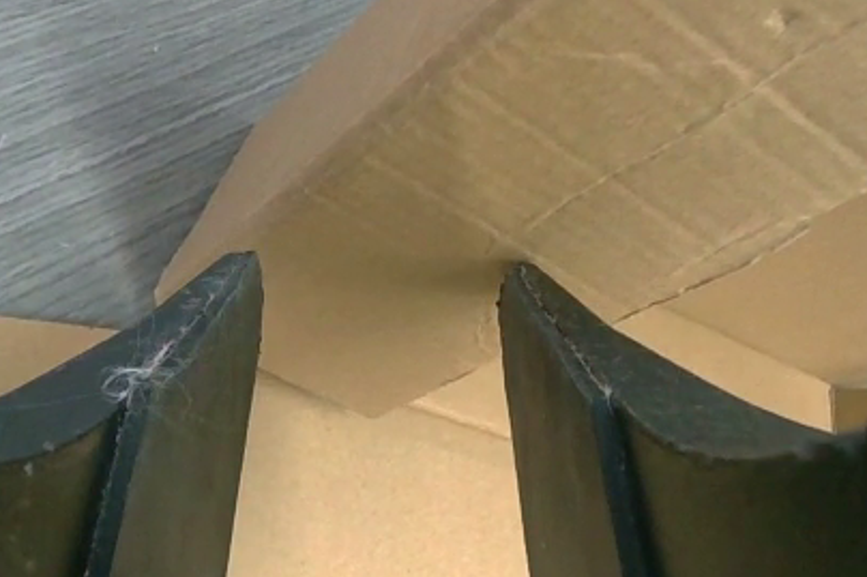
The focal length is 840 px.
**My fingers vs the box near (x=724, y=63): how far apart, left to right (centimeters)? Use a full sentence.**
Seen from the wrist camera, the box near (x=724, y=63) is offset from the fingertips by 4.6 cm to the right.

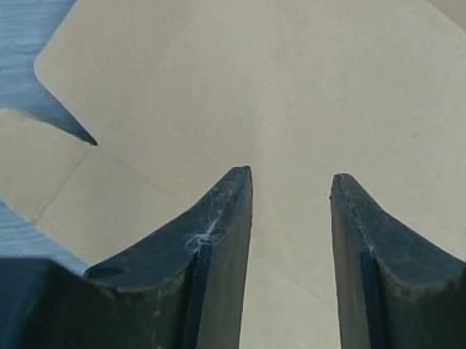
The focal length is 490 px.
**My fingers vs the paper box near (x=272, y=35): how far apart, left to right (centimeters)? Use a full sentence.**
Seen from the wrist camera, the paper box near (x=272, y=35) is offset from the fingertips by 1.0 cm to the left.

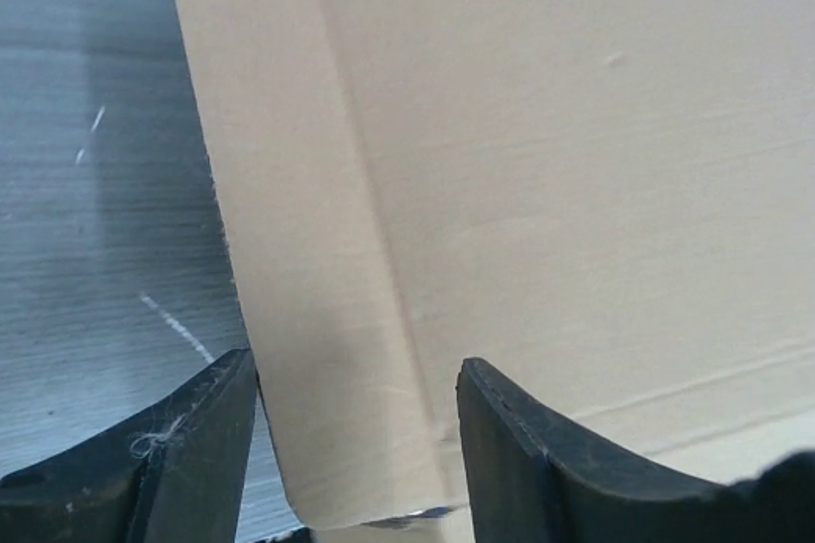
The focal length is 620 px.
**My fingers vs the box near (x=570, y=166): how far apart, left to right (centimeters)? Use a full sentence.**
Seen from the wrist camera, the box near (x=570, y=166) is offset from the fingertips by 7.1 cm to the right.

